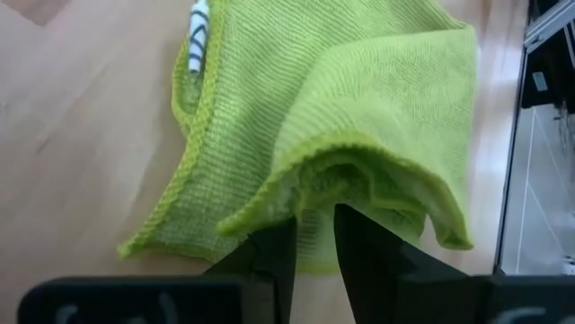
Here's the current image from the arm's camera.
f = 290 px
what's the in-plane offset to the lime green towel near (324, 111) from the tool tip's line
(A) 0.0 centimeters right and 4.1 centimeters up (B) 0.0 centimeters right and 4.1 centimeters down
A
